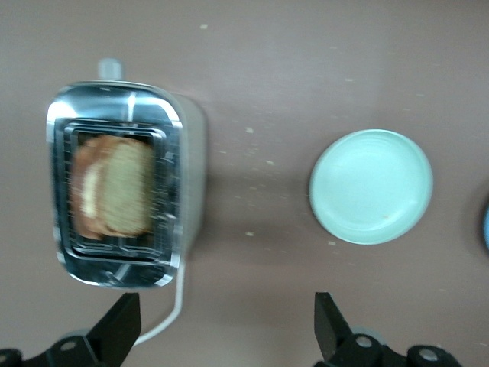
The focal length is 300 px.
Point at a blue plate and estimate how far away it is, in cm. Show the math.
Position in the image: (370, 186)
Edges: (309, 186), (432, 186)
Size in pixels = 432 - 309 = 123 px
True size: about 20.4 cm
Depth = focal length * true size / size in pixels = 300 * 20.4 / 123 = 49.8 cm
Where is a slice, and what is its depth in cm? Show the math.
Position in the image: (111, 186)
Edges: (109, 234), (113, 136)
Size in pixels = sqrt((113 - 109)^2 + (234 - 136)^2) = 98 px
True size: about 10.0 cm
Depth = focal length * true size / size in pixels = 300 * 10.0 / 98 = 30.6 cm
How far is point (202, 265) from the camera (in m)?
0.56
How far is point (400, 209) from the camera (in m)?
0.52
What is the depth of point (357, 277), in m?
0.56
